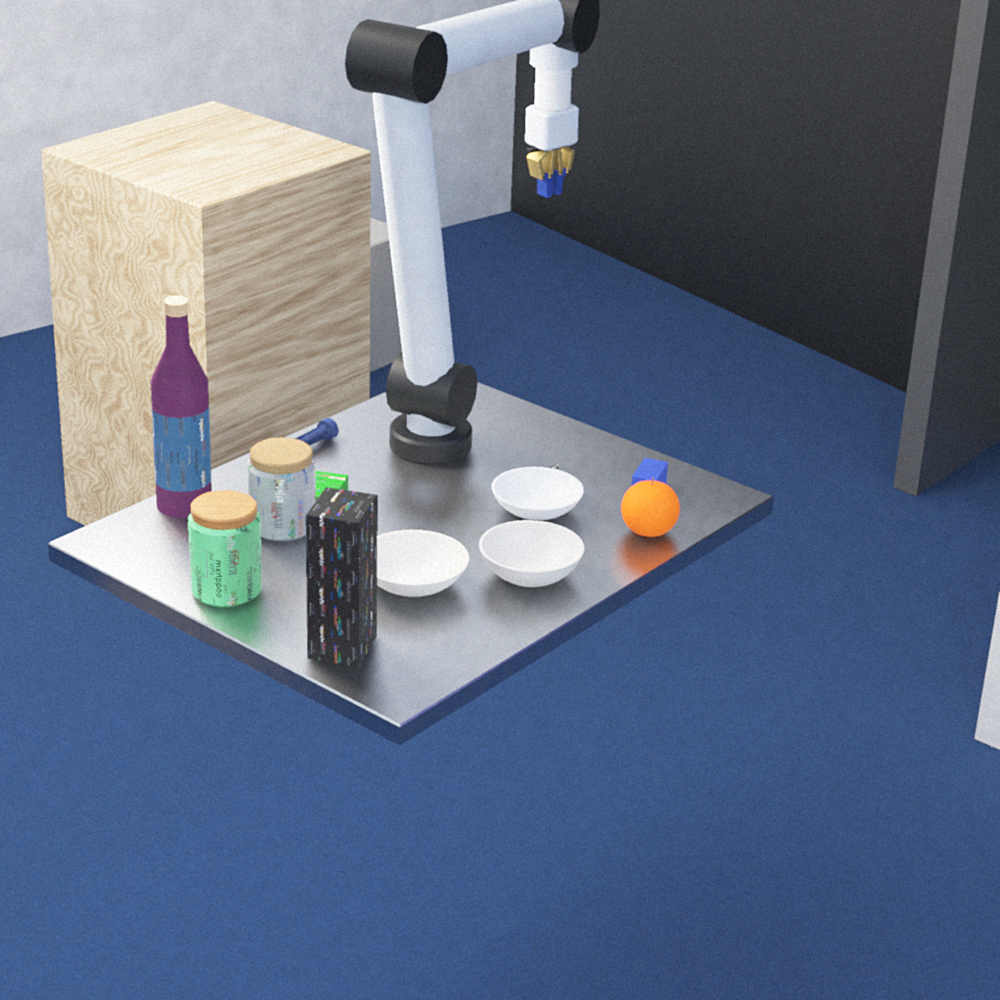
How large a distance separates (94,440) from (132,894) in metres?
1.25

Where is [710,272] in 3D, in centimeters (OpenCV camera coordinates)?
(57.8, -62.4, 572.6)

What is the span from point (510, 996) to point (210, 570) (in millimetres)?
1016

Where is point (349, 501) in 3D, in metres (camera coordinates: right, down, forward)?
(-0.177, 0.002, 2.458)

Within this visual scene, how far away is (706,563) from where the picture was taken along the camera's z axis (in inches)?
175.91

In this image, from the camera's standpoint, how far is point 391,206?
2.77 m

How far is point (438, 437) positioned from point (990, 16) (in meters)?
1.91

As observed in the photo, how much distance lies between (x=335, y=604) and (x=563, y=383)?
2837mm

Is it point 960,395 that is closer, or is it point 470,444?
point 470,444

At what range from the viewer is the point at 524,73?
6120 millimetres

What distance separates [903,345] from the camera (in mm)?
5242

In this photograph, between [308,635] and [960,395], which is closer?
[308,635]

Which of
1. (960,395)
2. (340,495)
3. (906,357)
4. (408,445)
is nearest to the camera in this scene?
(340,495)

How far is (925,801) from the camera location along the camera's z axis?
3.73m

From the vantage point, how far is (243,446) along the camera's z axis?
421.2cm

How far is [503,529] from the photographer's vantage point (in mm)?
2743

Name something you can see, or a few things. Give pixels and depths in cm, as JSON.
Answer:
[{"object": "jar", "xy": [225, 548], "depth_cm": 257.2}]

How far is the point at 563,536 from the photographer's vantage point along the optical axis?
2.74 metres
